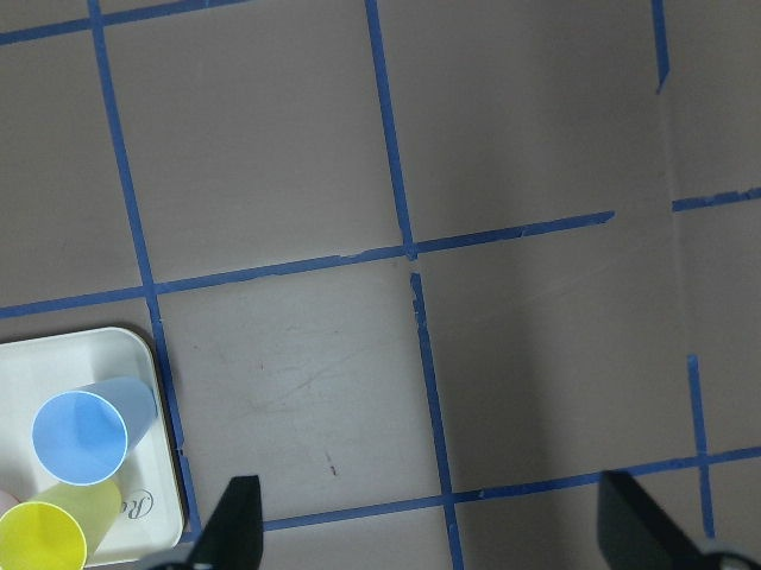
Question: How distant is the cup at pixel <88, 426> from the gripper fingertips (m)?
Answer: 0.399 m

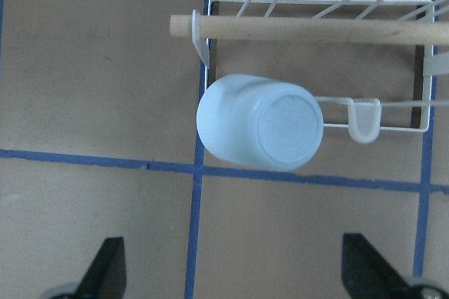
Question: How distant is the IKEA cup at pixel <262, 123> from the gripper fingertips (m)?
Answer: 0.085 m

